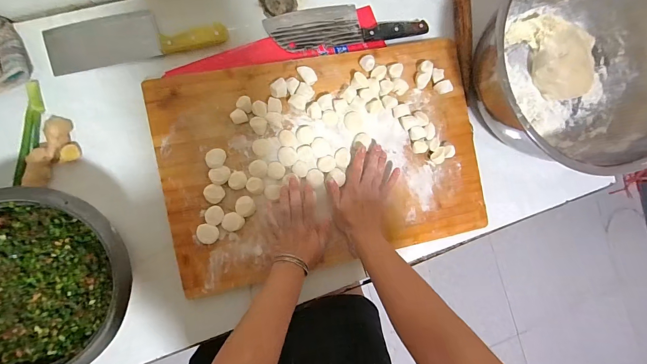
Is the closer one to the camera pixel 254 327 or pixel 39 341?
pixel 254 327

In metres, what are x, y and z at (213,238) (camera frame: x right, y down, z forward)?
(-0.183, 0.094, 0.513)

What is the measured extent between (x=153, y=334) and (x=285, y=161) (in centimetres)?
38.7

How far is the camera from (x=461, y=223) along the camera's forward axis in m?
0.59

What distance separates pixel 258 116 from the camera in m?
0.52

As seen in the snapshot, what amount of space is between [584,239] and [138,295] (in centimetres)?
195.5

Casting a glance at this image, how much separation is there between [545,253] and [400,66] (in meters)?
1.69

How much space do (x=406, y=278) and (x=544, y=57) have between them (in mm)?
537

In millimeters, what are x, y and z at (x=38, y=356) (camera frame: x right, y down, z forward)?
(-388, 238, 421)

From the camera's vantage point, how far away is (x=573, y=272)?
1658 millimetres

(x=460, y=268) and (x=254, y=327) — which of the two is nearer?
(x=254, y=327)

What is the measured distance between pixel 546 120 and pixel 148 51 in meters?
0.79

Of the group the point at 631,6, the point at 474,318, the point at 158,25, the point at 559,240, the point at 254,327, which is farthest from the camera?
the point at 559,240

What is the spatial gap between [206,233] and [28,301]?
24.3 centimetres

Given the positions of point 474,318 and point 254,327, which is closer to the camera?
point 254,327

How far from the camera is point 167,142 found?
0.51 meters

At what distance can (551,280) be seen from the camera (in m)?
1.74

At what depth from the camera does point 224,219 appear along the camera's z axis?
1.707 ft

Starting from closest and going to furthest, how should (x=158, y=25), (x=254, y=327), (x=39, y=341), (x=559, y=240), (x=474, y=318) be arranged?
(x=254, y=327) < (x=39, y=341) < (x=158, y=25) < (x=474, y=318) < (x=559, y=240)

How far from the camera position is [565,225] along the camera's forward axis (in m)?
1.60

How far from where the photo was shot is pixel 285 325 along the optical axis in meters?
0.42

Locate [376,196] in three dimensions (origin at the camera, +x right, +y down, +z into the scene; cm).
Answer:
(9.3, 2.5, 54.0)

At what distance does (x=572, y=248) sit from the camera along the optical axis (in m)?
1.62
